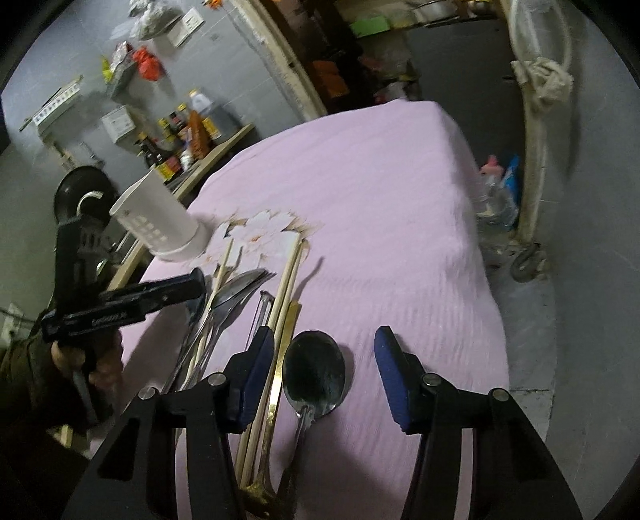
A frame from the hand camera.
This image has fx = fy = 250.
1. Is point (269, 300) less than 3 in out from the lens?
no
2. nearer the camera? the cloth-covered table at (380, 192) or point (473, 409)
point (473, 409)
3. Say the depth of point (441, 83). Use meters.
Depth: 0.683 m.
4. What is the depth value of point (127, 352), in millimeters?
I'd estimate 247 mm.
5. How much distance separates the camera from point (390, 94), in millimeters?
I'd say 1225 mm.
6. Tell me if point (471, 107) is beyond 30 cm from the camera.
yes
